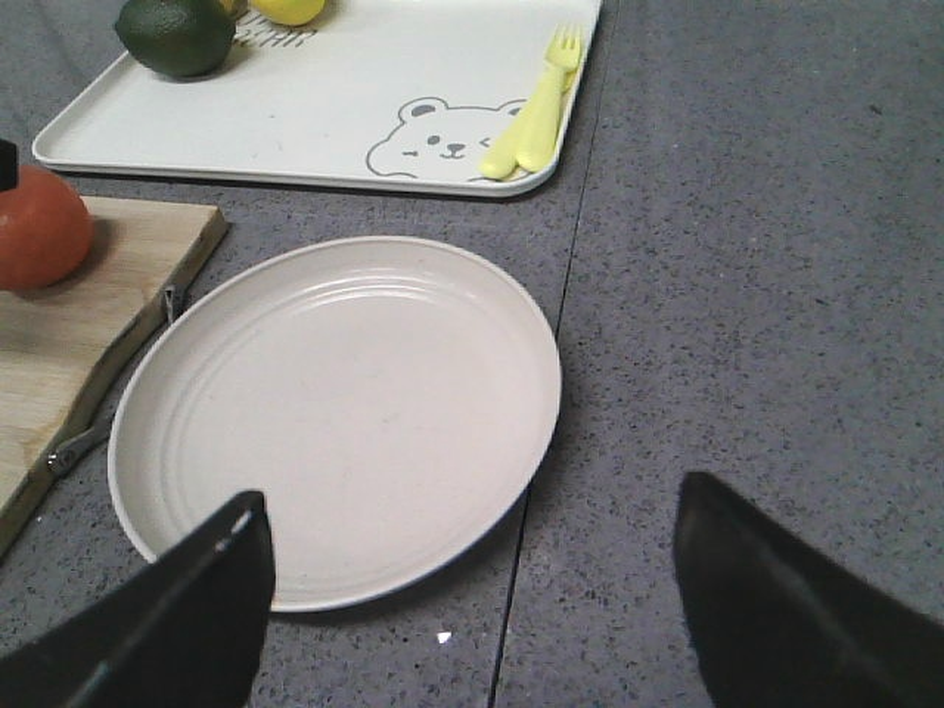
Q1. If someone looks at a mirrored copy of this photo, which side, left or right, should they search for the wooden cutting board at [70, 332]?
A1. right

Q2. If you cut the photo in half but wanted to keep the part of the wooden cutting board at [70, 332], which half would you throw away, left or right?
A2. right

